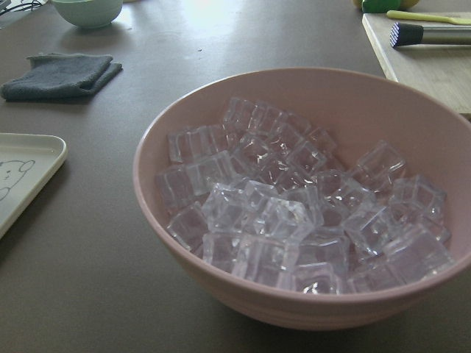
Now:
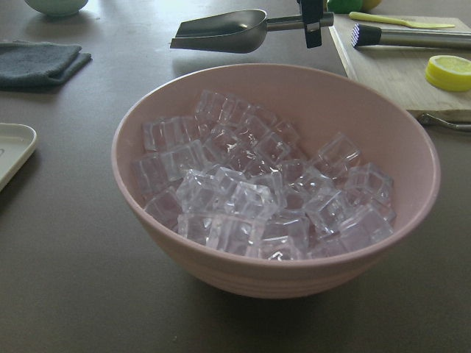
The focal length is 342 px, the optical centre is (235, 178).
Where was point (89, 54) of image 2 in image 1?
[120, 64]
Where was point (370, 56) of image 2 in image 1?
[411, 57]
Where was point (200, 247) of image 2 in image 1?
[226, 275]
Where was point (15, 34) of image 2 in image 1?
[51, 47]
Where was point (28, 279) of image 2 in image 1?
[52, 296]
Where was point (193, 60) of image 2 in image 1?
[222, 67]
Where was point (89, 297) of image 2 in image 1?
[112, 317]
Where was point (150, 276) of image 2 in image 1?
[176, 295]
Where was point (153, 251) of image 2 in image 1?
[179, 269]
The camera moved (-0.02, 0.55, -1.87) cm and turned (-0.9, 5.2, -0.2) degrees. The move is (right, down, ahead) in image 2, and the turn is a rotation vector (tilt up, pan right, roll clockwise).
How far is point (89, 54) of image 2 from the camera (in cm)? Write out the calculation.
Match in image 1: (120, 64)
Lens distortion: small
Without the rotation = (120, 64) rotated by (0.9, -5.2, 0.2) degrees = (84, 53)
Parallax in x = 84 - 89 = -5 px, too small to triangulate
Depth by eye ≈ 52.6 cm
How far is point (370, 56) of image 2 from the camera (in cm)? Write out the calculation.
Match in image 1: (411, 57)
Lens distortion: small
Without the rotation = (411, 57) rotated by (0.9, -5.2, 0.2) degrees = (375, 57)
Parallax in x = 375 - 370 = 5 px, too small to triangulate
Depth by eye ≈ 50.1 cm
